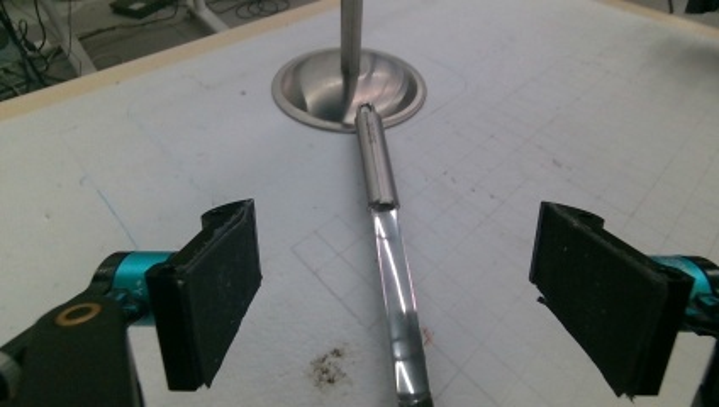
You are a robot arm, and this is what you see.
Where along the depth axis is the point at (222, 246), counting from the camera? Roughly 8.0 cm.
depth from camera for the point at (153, 116) The depth is 31.8 cm.
What is the depth value of the point at (567, 245)? Close to 8.8 cm.
how far between the point at (236, 124) and the point at (124, 121) roughly 9.5 cm
Of the two, the point at (192, 341) and the point at (124, 121), which one is farther back? Farther: the point at (124, 121)
